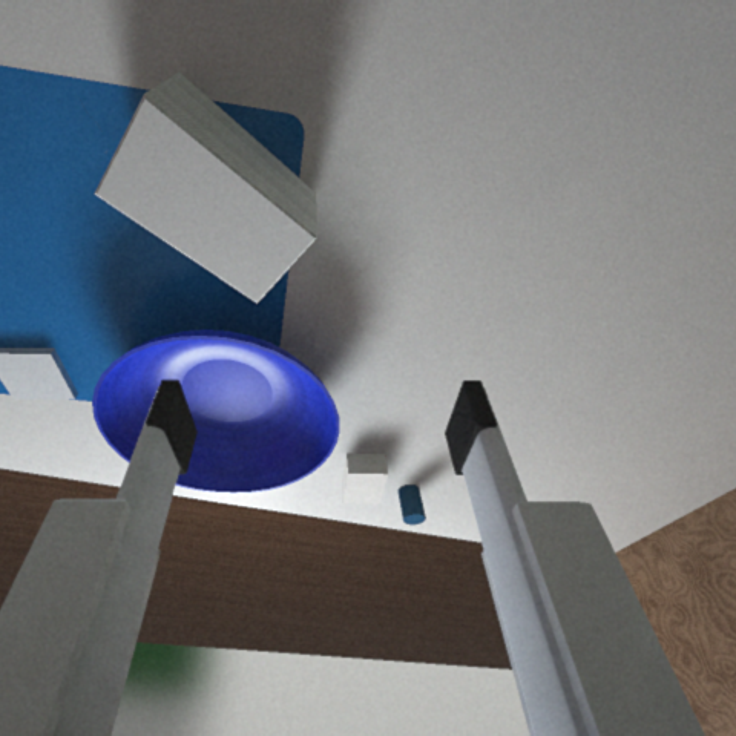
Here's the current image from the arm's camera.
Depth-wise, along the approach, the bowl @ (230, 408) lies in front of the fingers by six inches.
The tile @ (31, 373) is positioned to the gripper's left.
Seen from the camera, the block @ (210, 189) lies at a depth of eight inches.
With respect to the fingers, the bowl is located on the left.
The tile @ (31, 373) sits fourteen inches from the camera.
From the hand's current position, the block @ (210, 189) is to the left.
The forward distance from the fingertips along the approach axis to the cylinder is six inches.
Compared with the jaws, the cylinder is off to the right.
